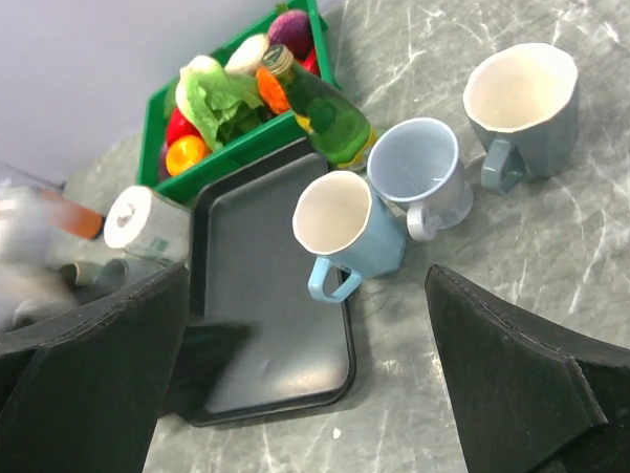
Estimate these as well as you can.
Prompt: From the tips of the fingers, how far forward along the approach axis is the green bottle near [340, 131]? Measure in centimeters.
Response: 28.4 centimeters

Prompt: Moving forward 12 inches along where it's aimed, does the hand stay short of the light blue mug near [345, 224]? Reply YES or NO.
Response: NO

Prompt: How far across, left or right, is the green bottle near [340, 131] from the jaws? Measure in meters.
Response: Right 0.023 meters

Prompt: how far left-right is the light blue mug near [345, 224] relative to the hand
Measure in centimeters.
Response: Right 2.8 centimeters

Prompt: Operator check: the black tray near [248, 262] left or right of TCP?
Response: Left

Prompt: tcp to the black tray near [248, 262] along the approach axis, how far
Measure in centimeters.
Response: 23.6 centimeters

